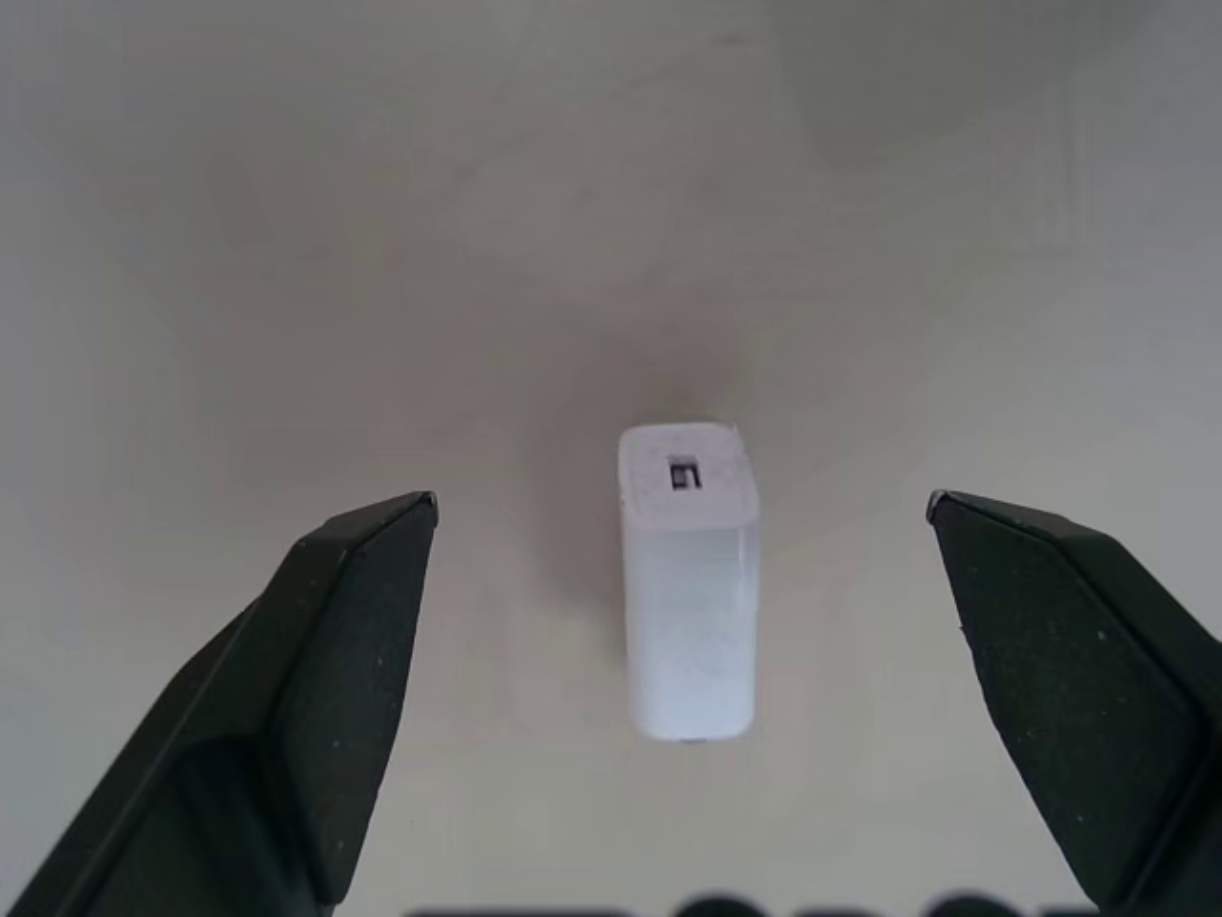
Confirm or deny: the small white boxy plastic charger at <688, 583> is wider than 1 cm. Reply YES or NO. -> YES
